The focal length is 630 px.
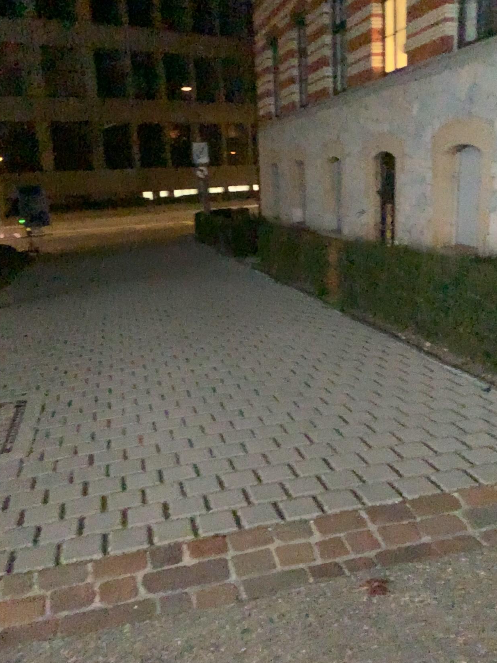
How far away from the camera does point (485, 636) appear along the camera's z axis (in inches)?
83.9

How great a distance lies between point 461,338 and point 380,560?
270 centimetres

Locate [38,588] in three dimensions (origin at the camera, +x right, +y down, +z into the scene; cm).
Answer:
(-85, 104, 258)

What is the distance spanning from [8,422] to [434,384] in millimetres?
3027

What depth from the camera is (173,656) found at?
7.07 ft

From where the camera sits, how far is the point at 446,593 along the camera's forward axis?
2354mm

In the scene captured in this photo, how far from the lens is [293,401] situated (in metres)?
4.43

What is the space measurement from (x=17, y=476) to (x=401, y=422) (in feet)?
7.42

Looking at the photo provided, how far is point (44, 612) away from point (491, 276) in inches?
141

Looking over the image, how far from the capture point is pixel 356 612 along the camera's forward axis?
2.30 metres

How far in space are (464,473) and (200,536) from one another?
136cm

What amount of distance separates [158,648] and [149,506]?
0.95m

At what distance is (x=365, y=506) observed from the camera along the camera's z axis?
2970 mm

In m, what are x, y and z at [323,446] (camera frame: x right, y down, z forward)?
(0.43, 0.66, 3.64)

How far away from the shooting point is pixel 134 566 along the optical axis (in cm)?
266

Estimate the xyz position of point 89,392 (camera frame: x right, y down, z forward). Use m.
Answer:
(-1.25, 0.48, 4.99)

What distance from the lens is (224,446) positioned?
3.76 meters

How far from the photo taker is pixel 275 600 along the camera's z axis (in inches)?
95.0
